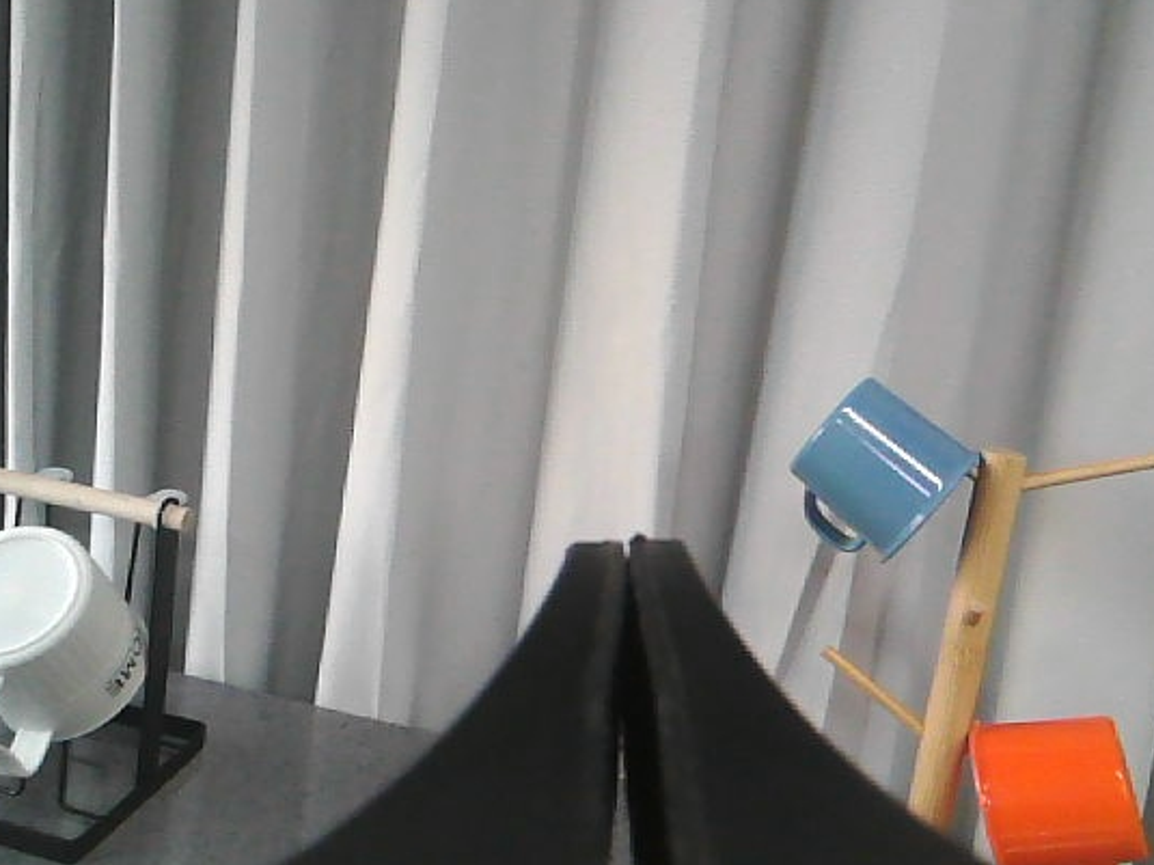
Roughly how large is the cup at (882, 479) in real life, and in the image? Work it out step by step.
Physical size ~ 6.6 cm
Edges: (822, 425), (926, 519)
Apparent size = sqrt((926 - 822)**2 + (519 - 425)**2) = 140 px
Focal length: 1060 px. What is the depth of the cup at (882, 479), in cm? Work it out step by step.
Depth = focal length * physical size / apparent size = 1060 * 6.6 / 140 = 50.0 cm
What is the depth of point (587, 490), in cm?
71.2
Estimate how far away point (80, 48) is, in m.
0.73
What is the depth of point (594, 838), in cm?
6.2
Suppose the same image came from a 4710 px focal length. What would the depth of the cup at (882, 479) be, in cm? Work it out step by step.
Depth = focal length * physical size / apparent size = 4710 * 6.6 / 140 = 222.0 cm
